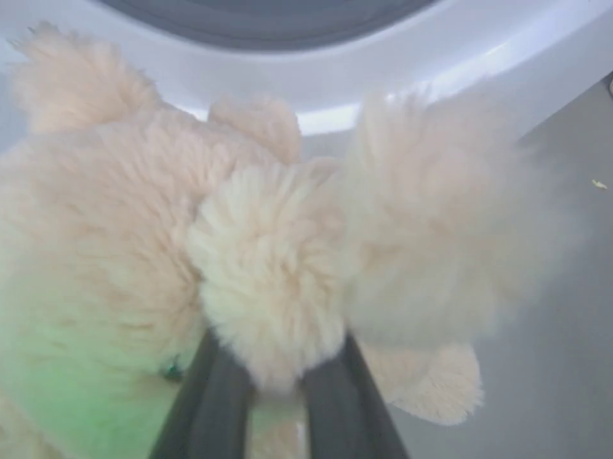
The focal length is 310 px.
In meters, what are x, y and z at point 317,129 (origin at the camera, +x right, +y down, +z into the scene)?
(0.008, -0.094, 0.294)

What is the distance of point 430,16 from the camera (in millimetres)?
208

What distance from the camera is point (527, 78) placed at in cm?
24.8

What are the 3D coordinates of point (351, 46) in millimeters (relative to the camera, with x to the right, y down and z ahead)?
(32, -134, 225)

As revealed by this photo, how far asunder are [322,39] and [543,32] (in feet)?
0.513

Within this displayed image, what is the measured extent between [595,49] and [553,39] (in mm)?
28

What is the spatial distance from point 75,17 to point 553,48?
33.6 cm

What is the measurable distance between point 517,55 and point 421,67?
71 mm

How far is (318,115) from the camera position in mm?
283

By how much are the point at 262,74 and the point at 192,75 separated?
5.6cm

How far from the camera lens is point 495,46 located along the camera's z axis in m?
0.228

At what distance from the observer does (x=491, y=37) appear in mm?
222

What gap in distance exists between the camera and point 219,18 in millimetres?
202

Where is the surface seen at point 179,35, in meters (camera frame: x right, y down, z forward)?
(-0.090, -0.137, 0.208)

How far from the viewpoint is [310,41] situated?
220 mm

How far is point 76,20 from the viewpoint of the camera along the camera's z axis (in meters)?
0.190

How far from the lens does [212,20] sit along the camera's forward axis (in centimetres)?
20.2
